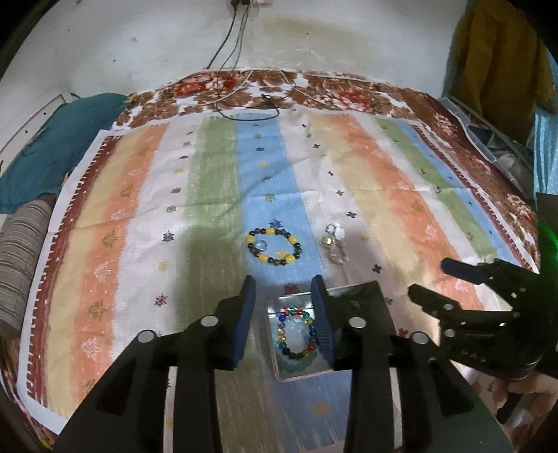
The camera is separated from point (228, 263) by 0.307 m.
Seen from the camera, point (277, 53) lies at a depth of 0.685 m.
From the viewpoint of this photo, point (330, 313) is 0.082 m away.
From the viewpoint of this photo, point (217, 64) is 0.681 m away.
Measured from the camera, point (111, 332) is 0.208 m away.
The camera is separated from point (370, 166) by 0.486 m.
